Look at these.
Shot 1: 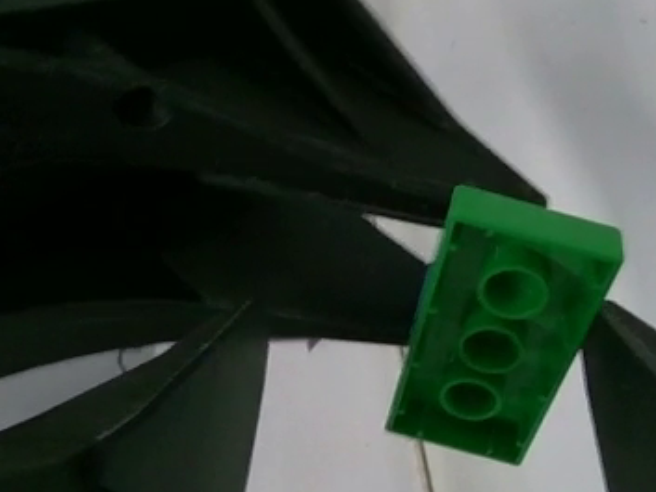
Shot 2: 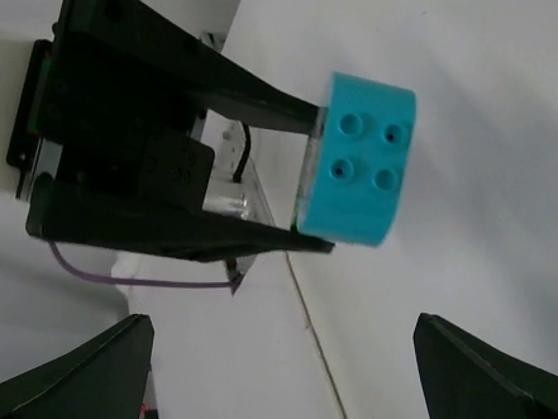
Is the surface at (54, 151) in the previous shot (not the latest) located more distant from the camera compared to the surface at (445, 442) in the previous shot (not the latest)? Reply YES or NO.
NO
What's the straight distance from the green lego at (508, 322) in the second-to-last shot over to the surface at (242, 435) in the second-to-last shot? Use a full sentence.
The green lego at (508, 322) in the second-to-last shot and the surface at (242, 435) in the second-to-last shot are 53 millimetres apart.
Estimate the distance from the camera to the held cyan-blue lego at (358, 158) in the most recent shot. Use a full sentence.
Seen from the camera, the held cyan-blue lego at (358, 158) in the most recent shot lies at a depth of 180 millimetres.
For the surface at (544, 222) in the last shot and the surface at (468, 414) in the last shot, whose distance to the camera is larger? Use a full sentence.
Between the surface at (544, 222) in the last shot and the surface at (468, 414) in the last shot, the more distant from the lens is the surface at (544, 222) in the last shot.
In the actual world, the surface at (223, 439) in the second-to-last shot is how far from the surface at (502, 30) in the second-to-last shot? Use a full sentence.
A straight line from the surface at (223, 439) in the second-to-last shot to the surface at (502, 30) in the second-to-last shot would be 407 millimetres long.
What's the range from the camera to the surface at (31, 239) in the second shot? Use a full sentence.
Seen from the camera, the surface at (31, 239) in the second shot lies at a depth of 1142 millimetres.
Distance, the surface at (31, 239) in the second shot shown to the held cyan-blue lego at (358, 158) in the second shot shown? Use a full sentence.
The estimated distance from the held cyan-blue lego at (358, 158) in the second shot shown to the surface at (31, 239) in the second shot shown is 1134 millimetres.
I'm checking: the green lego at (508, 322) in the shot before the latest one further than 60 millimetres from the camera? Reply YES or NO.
YES
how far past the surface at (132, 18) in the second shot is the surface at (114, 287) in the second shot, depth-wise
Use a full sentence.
The front-to-back separation from the surface at (132, 18) in the second shot back to the surface at (114, 287) in the second shot is 1151 millimetres.
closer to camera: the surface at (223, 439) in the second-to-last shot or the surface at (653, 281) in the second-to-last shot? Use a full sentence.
Between the surface at (223, 439) in the second-to-last shot and the surface at (653, 281) in the second-to-last shot, the one that comes first in depth is the surface at (223, 439) in the second-to-last shot.
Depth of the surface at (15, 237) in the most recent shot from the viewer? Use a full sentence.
The camera sees the surface at (15, 237) in the most recent shot at a depth of 1126 millimetres.
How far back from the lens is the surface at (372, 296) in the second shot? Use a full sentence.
The surface at (372, 296) in the second shot sits 414 millimetres from the camera.
